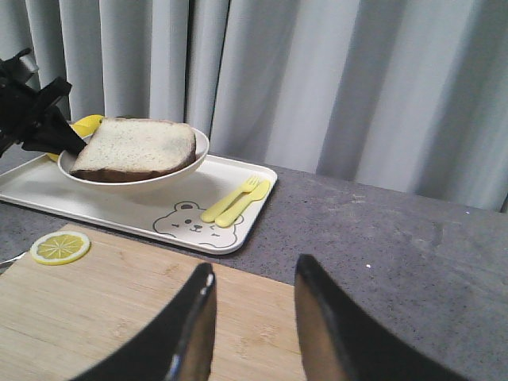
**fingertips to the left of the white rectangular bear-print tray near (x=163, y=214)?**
no

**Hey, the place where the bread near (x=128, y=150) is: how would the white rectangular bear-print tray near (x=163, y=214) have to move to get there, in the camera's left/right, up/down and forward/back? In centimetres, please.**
3.5 cm to the left / 8.6 cm up / 4.2 cm back

